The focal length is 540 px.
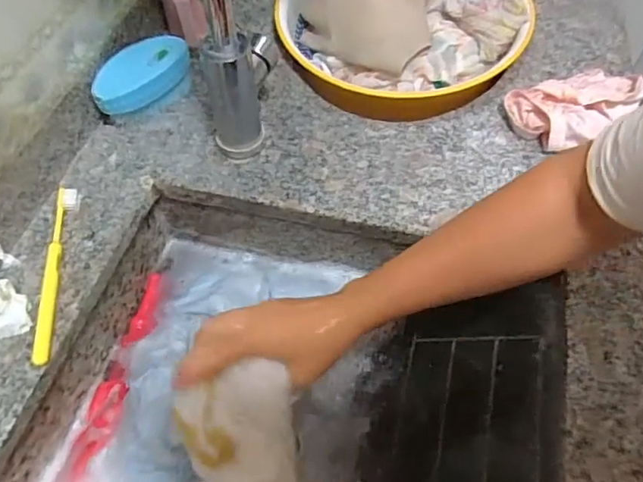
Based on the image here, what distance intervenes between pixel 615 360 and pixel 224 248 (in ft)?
1.30

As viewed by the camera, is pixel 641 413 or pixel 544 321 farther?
pixel 544 321

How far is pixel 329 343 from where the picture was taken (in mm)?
424

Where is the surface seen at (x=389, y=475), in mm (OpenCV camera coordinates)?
(59, 203, 467)

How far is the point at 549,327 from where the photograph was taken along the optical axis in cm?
46.9

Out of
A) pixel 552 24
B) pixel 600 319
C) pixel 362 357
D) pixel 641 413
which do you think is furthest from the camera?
pixel 552 24

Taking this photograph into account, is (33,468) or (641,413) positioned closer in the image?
(641,413)

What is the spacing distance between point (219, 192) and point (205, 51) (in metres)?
0.13

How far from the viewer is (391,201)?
518 millimetres

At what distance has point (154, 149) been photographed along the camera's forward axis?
563 millimetres

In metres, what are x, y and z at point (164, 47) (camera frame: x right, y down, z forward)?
(-0.168, -0.207, 0.577)

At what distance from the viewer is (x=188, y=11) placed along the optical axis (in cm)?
58.3

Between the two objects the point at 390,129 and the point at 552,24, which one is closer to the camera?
the point at 390,129

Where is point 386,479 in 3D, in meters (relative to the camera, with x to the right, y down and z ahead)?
(0.056, 0.206, 0.466)

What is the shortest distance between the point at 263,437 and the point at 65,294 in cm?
20.7

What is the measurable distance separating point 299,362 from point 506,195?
203mm

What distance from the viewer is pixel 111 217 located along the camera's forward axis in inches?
20.08

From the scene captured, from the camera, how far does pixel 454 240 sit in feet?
1.36

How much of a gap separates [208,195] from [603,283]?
370 mm

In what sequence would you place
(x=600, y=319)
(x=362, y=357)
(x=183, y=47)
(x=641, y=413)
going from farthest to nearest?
(x=183, y=47), (x=362, y=357), (x=600, y=319), (x=641, y=413)

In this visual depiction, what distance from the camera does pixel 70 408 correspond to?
0.49 metres

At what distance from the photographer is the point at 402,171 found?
0.54 m

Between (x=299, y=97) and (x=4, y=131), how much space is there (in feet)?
0.96
